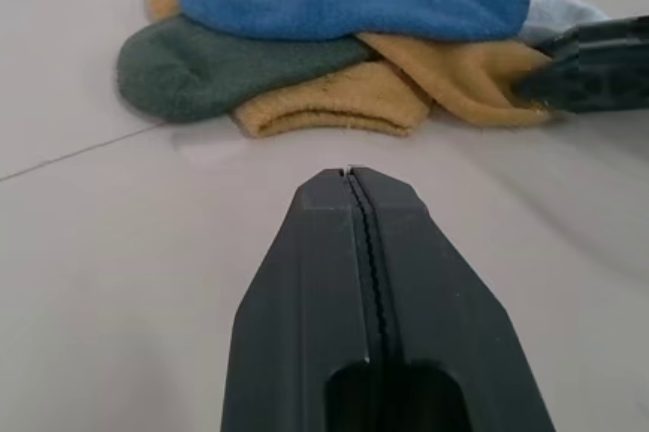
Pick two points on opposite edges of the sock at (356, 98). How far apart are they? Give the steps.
Physical size ≈ 7.7 cm
Opposite edges: (253, 100), (425, 98)
Size in pixels = √((425 - 253)² + (100 - 98)²) = 172 px
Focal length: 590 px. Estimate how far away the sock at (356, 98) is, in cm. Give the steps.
Depth = focal length × physical size / size in pixels = 590 × 7.7 / 172 = 26.4 cm
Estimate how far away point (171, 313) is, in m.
0.184
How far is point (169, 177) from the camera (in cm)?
23.1
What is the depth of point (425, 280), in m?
0.066
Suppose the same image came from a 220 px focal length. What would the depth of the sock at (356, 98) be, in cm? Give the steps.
Depth = focal length × physical size / size in pixels = 220 × 7.7 / 172 = 9.8 cm
